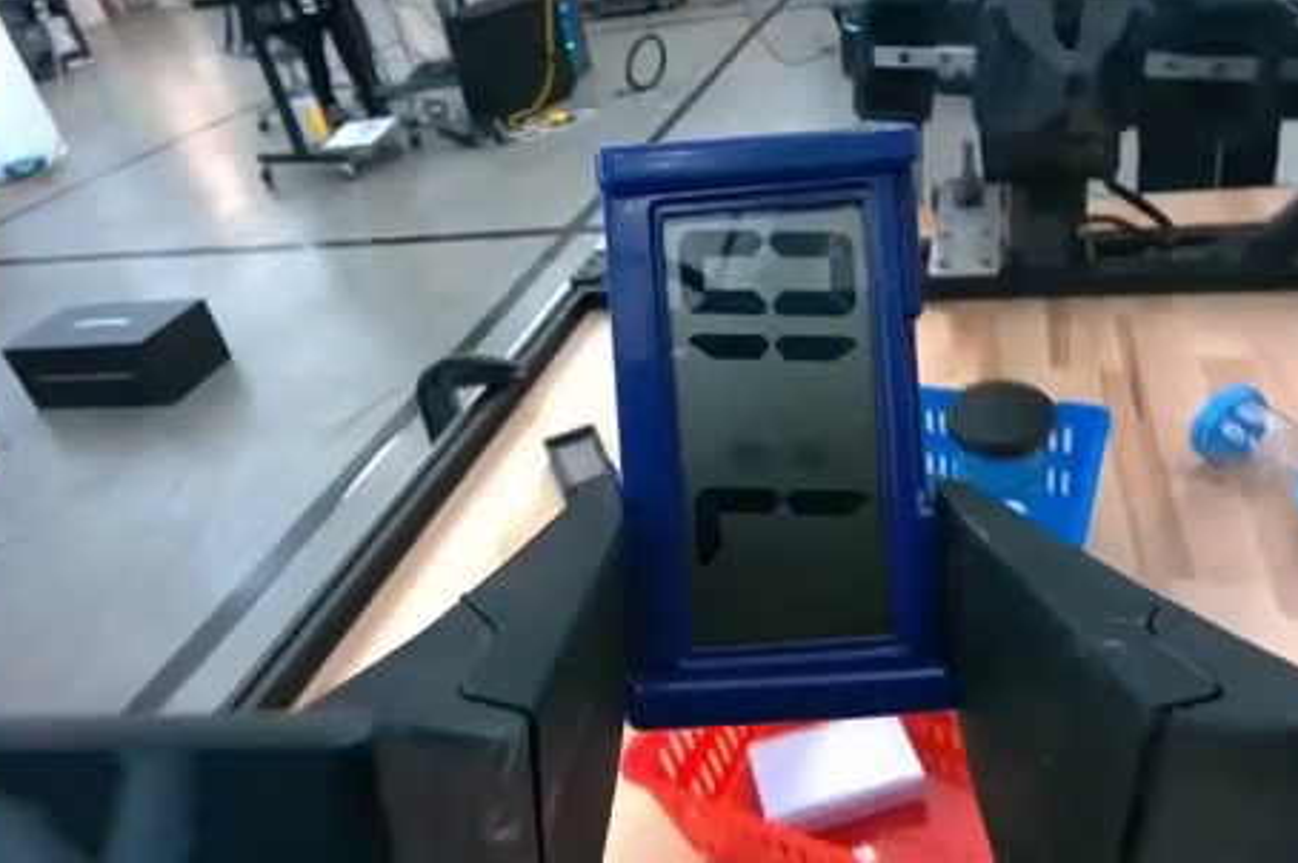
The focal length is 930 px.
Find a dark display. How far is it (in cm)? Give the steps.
Pixel: (781, 407)
Opposite edges: (761, 213), (795, 640)
Span in pixels = sqrt((795 - 761)**2 + (640 - 213)**2) = 428 px
Physical span ~ 4.6 cm
Distance = focal length * physical span / span in pixels = 930 * 4.6 / 428 = 10.0 cm
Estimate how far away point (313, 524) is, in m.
2.037
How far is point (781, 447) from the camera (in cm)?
9.9
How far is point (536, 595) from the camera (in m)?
0.074
